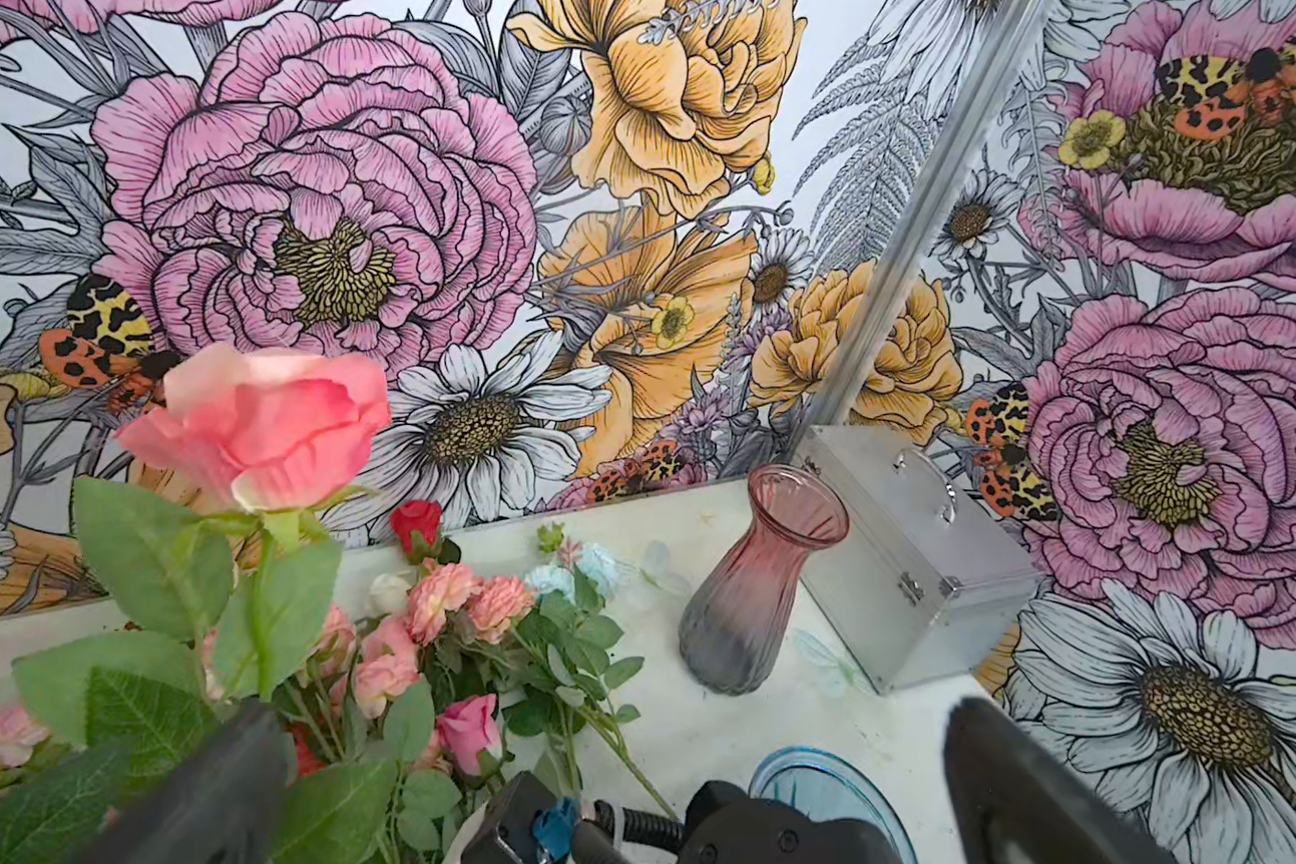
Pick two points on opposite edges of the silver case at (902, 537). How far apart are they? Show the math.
Physical size ≈ 19.7 cm
Endpoints: (826, 614), (946, 494)
Size in the image = √((946 − 826)² + (614 − 494)²) = 170 px
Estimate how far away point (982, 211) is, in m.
0.854
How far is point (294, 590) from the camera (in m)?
0.237
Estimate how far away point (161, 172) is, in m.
0.468
